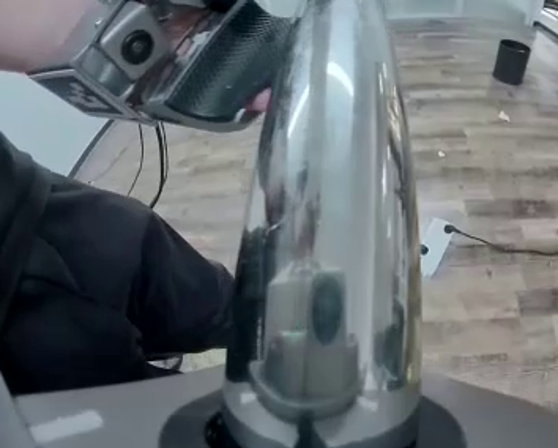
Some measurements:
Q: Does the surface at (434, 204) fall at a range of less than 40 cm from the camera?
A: no
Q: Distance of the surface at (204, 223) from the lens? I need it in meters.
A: roughly 1.234 m
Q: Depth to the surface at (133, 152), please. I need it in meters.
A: roughly 2.027 m
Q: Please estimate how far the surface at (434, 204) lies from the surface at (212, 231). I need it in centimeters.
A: roughly 102.4 cm
